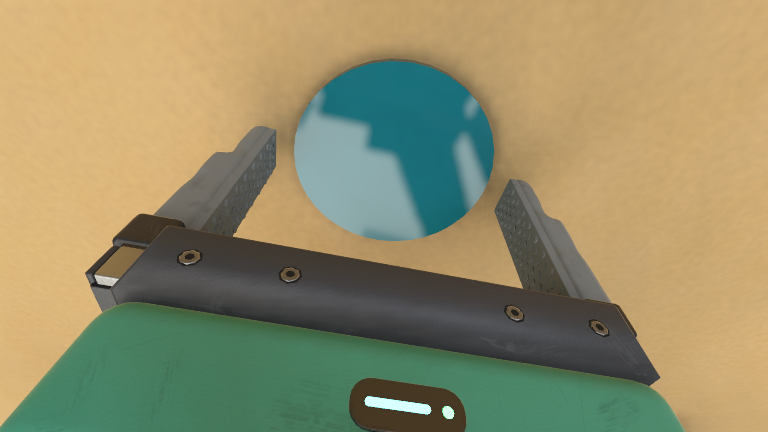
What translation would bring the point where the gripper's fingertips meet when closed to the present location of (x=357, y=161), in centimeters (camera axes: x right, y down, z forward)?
(-1.7, -0.6, 0.7)

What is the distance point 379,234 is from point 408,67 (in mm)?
94

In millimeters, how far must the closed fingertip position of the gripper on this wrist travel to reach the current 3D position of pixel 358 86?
42

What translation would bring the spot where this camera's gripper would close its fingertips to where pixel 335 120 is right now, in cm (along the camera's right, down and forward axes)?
(-2.7, -2.3, -0.6)

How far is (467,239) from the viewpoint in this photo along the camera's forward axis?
20.5cm

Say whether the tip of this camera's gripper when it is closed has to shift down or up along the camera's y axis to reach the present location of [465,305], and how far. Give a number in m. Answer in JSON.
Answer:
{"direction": "down", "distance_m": 0.041}

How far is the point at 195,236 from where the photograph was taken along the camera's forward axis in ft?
0.24

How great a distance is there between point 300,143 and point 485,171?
9.3 centimetres

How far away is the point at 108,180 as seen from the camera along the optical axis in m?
0.19

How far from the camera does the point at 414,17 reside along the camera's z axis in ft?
0.45

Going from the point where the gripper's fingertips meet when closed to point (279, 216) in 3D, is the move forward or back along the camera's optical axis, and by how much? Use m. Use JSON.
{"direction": "forward", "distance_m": 0.037}

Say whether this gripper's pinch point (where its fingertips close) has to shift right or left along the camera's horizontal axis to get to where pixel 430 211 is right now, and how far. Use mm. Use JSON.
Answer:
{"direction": "right", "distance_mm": 22}

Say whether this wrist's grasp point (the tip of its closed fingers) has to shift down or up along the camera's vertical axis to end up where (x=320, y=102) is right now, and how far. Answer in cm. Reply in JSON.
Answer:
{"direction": "up", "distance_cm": 3.0}

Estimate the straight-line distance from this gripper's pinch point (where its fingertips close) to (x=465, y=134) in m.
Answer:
0.04

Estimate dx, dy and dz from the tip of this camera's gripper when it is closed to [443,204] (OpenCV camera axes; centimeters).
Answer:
(2.8, 1.5, 2.1)

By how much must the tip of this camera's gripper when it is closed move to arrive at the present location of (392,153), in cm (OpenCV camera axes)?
(0.0, -1.0, 0.4)

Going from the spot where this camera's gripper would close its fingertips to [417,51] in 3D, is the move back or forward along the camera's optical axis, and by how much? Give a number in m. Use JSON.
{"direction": "back", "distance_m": 0.020}

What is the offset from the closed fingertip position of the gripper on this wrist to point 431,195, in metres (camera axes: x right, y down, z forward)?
(0.021, 0.010, 0.018)

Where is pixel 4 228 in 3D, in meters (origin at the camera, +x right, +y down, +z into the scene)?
(-0.241, 0.008, 0.215)
